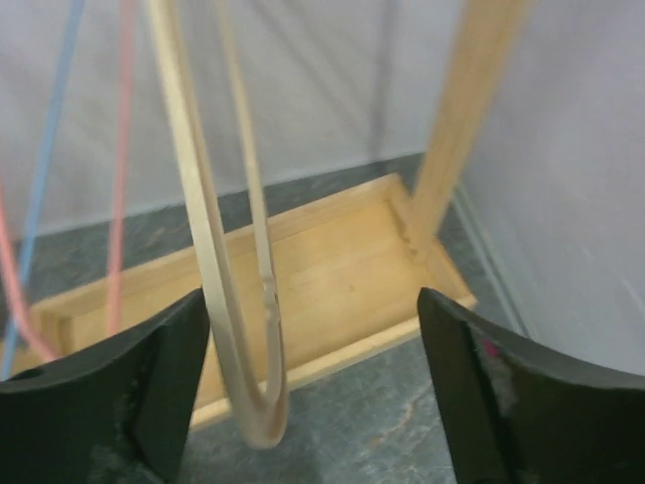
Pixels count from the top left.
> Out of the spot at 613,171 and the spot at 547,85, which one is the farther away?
spot at 547,85
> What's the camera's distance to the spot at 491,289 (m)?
0.581
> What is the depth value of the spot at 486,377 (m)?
0.088
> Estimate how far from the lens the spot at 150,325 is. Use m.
0.107
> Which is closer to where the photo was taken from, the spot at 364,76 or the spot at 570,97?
spot at 570,97
